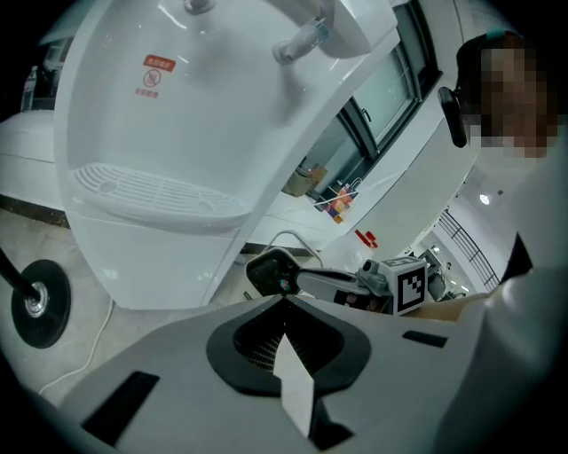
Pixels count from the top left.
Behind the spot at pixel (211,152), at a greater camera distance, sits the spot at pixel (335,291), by 3 centimetres.
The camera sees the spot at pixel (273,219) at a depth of 65 centimetres.
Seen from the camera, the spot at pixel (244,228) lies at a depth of 22 centimetres.
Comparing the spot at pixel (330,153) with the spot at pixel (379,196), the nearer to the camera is the spot at pixel (379,196).
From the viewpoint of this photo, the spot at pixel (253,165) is 17 centimetres away.
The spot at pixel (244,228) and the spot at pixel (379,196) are 116 centimetres apart.
